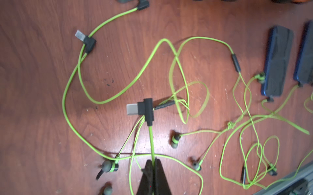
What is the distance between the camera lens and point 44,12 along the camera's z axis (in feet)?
0.42

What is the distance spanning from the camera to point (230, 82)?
225 millimetres

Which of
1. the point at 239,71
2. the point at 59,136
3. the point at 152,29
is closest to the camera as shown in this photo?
the point at 59,136

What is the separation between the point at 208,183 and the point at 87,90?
0.28 m

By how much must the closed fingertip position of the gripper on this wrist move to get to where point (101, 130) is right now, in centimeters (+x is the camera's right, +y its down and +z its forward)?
(-7.6, -1.0, 6.2)

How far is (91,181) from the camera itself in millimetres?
159

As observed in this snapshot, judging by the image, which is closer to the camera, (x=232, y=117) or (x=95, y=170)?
(x=95, y=170)

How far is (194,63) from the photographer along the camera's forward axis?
0.20m

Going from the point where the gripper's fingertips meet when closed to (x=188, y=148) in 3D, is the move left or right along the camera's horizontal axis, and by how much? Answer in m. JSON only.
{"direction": "right", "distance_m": 0.064}

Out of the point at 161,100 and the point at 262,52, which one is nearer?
the point at 161,100

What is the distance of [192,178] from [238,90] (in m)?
0.20

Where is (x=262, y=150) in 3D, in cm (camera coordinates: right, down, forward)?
(27.7, 12.1, 27.9)

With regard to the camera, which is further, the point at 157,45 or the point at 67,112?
the point at 157,45

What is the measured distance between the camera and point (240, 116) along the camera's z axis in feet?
0.80

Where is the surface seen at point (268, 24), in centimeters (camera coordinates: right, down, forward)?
(25.7, -16.0, 24.6)

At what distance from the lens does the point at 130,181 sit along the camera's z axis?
6.96 inches

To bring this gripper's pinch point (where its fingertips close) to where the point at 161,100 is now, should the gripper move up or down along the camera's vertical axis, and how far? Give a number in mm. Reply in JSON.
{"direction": "up", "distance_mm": 50}

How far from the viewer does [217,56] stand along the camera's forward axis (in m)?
0.21

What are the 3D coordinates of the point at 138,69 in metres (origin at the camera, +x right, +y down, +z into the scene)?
(-0.023, -0.044, 0.165)

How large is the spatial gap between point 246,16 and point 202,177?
32.3 centimetres

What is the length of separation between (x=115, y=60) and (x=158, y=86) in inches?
2.86

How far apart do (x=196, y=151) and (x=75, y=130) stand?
0.21m

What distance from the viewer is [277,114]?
28.6cm

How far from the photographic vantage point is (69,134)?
0.14m

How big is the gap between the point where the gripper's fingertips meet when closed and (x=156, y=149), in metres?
0.09

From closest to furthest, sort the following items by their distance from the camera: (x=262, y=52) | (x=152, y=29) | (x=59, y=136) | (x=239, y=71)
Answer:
(x=59, y=136), (x=152, y=29), (x=239, y=71), (x=262, y=52)

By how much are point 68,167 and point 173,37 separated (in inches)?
9.28
